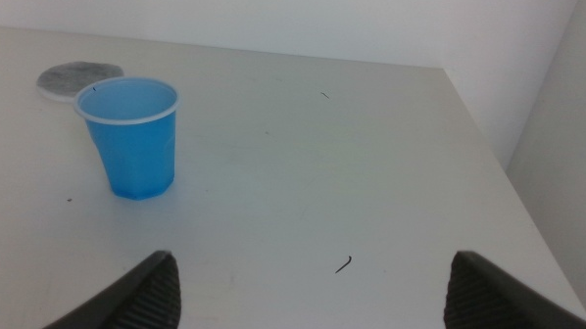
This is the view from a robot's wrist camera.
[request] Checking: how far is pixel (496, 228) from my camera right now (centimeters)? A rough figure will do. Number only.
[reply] 36
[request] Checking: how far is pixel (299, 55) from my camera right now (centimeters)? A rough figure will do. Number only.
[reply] 63
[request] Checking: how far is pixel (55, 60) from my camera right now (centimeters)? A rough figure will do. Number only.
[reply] 53
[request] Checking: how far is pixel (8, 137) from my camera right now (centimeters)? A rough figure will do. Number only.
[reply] 39
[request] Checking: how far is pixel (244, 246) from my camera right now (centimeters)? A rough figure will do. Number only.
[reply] 32
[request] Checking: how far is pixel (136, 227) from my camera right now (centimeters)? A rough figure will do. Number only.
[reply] 32
